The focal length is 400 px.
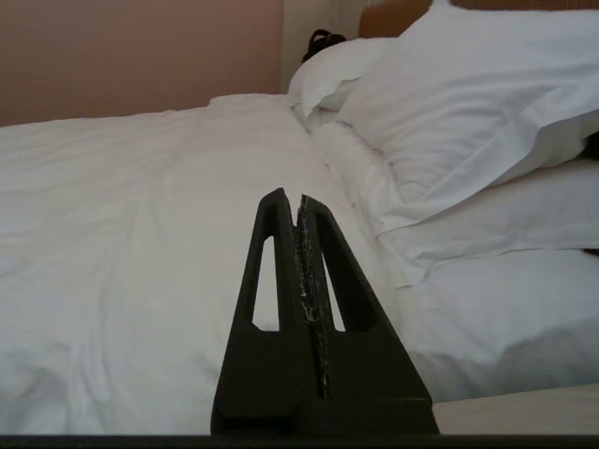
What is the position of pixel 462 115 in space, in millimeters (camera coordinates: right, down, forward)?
(226, -153, 587)

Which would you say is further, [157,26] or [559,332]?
[157,26]

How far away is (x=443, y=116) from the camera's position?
0.60 m

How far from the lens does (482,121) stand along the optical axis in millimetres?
576

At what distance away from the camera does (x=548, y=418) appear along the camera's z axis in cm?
45.1

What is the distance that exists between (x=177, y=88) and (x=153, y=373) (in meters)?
2.42

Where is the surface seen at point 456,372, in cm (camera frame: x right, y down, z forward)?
(18.9, 18.0, 50.6)

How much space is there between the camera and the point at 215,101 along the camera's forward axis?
1.86 m

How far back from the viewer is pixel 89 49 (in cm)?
229.2

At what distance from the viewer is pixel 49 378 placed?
1.484 feet

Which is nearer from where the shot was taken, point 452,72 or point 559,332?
point 559,332

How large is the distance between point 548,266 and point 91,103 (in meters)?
2.63

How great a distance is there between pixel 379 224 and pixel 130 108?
236.7 cm

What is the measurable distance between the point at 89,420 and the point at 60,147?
1.15 metres

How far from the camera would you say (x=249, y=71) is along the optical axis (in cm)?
254.7

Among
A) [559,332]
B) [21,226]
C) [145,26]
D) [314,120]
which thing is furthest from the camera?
[145,26]

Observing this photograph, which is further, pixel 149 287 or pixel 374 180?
pixel 374 180

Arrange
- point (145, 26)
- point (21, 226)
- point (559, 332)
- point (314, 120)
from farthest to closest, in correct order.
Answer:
point (145, 26) > point (314, 120) > point (21, 226) > point (559, 332)

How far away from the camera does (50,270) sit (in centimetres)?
57.3

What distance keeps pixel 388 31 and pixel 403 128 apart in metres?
1.06

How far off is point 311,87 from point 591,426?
1.06m

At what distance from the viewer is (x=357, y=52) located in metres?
1.27

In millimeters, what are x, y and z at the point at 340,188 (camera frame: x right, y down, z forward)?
(66, -60, 683)
